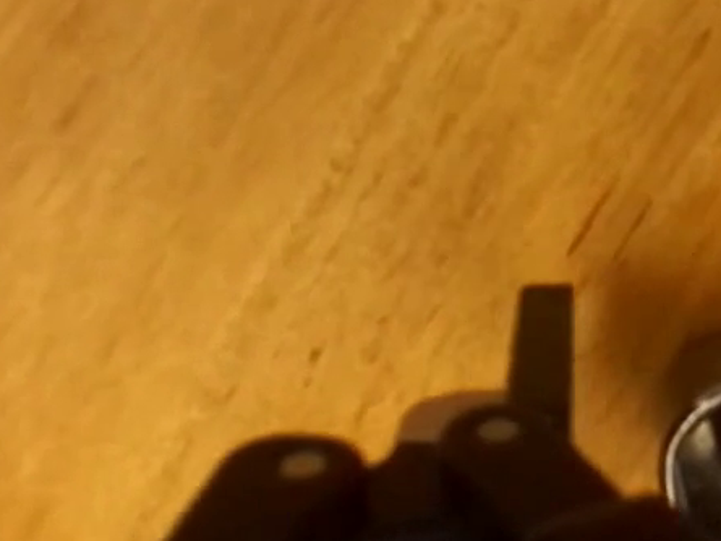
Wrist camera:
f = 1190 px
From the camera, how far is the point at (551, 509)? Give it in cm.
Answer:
10.4 centimeters
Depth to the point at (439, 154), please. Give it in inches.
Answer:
6.7 inches
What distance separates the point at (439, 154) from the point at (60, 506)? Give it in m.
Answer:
0.080 meters
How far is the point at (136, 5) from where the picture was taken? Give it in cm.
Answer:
17.6 centimeters
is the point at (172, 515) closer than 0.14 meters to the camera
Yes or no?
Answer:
no
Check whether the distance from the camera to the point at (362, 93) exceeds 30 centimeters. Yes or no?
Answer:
no
